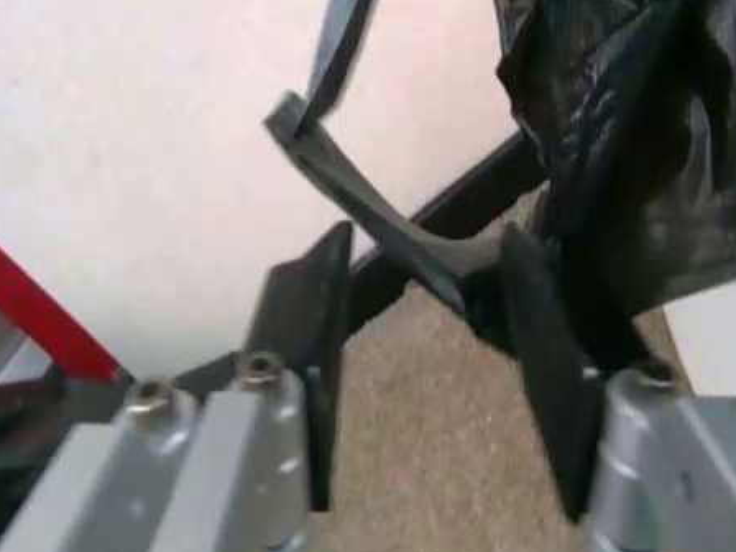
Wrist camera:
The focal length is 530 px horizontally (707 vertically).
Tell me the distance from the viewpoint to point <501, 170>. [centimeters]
approx. 49.2 centimeters
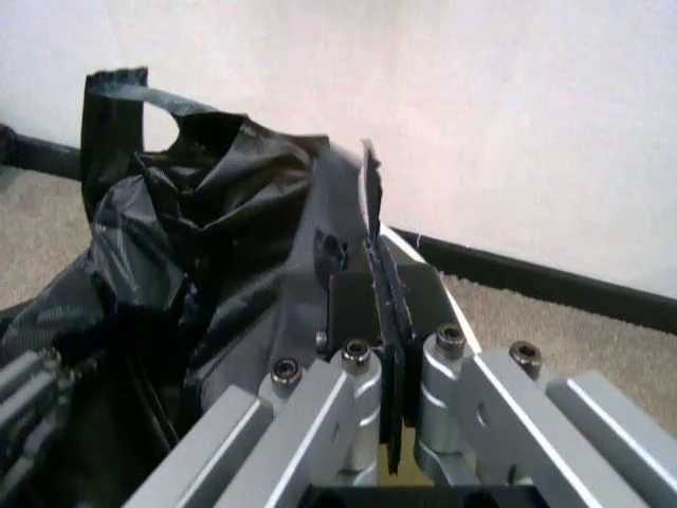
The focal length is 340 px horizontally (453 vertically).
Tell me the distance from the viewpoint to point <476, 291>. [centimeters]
approx. 55.5 centimeters
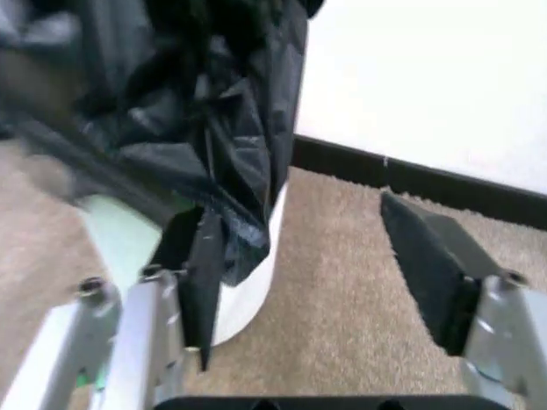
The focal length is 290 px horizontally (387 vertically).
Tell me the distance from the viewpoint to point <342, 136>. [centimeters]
approx. 52.2 centimeters
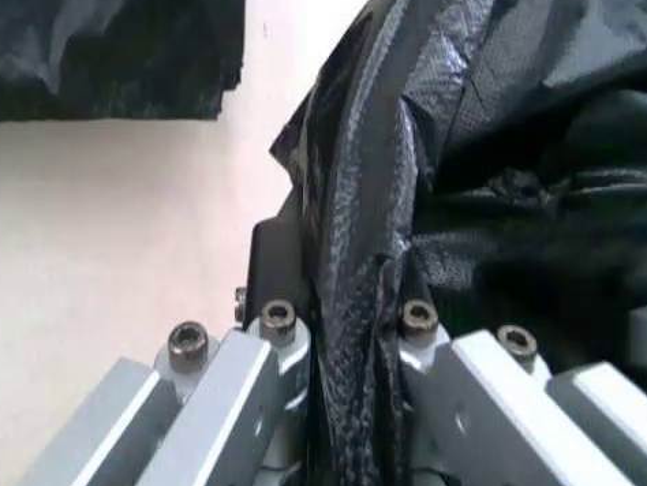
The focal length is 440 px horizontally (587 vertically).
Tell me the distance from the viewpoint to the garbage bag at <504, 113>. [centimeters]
approx. 13.7 centimeters
